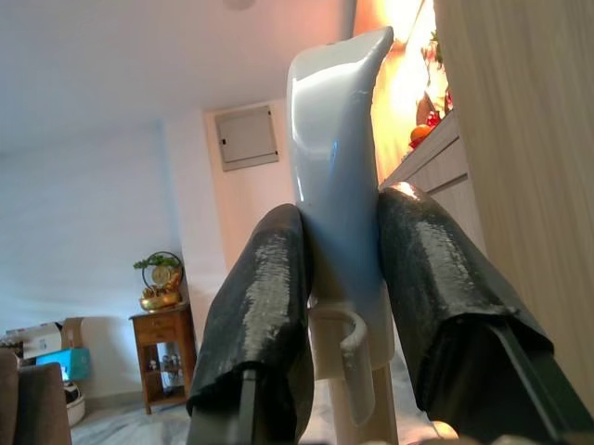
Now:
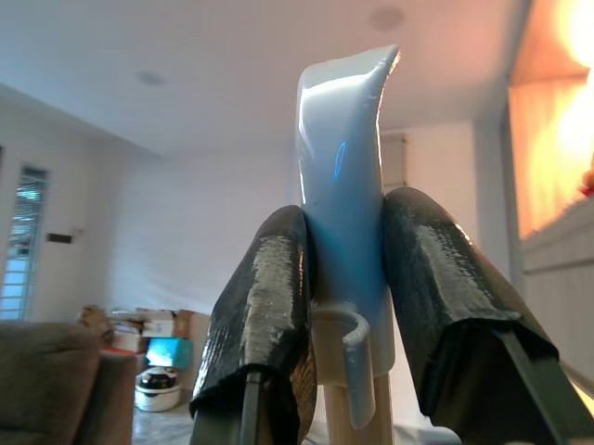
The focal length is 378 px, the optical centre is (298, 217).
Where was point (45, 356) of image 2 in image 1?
out of view
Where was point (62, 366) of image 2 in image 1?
out of view
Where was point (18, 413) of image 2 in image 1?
out of view
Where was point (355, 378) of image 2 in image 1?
on the gripper
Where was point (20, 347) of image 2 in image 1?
out of view
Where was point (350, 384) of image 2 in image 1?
on the gripper
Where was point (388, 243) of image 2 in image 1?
on the gripper
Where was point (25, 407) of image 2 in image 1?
out of view
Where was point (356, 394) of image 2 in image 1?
on the gripper
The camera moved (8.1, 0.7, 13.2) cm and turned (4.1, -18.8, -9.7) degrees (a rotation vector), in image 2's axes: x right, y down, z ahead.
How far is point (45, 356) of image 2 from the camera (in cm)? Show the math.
In image 1: out of view, so can't triangulate
Depth ≈ 85.1 cm
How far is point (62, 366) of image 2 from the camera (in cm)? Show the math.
In image 1: out of view, so can't triangulate
Depth ≈ 85.5 cm
